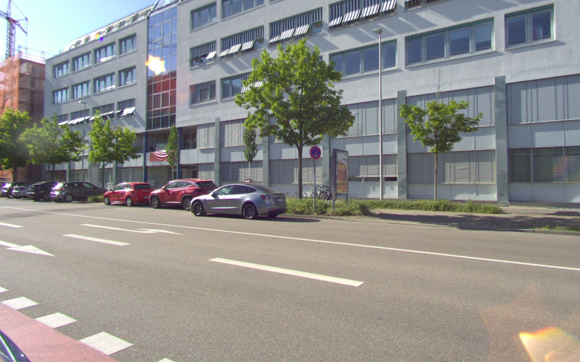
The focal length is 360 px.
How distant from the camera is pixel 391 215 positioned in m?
15.8

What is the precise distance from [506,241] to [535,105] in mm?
13019

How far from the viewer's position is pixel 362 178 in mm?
24362

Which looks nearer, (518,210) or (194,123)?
(518,210)

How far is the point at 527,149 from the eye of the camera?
63.0 ft

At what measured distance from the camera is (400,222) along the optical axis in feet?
44.9

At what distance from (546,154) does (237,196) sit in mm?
16003

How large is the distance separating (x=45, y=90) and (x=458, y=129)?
5514 centimetres

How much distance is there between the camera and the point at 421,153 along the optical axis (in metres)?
21.9

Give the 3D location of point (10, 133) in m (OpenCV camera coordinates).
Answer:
(-26.44, -4.38, 33.76)

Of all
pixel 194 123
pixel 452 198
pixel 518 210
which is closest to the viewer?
pixel 518 210

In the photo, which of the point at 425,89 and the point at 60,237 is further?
the point at 425,89

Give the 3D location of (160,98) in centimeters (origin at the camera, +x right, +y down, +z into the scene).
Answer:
(-1307, -817, 3596)

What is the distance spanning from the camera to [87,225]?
41.9ft

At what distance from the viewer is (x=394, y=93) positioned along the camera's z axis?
2266cm

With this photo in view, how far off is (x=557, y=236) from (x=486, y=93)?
39.0 ft

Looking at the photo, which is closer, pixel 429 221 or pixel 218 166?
pixel 429 221

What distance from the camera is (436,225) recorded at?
12.8 m

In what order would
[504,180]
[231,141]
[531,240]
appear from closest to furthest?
1. [531,240]
2. [504,180]
3. [231,141]

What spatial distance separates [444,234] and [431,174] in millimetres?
12168

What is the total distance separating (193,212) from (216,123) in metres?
17.0

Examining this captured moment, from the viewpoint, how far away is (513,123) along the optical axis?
19164 millimetres

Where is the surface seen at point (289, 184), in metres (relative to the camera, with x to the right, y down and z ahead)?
(-0.02, 0.26, 27.42)
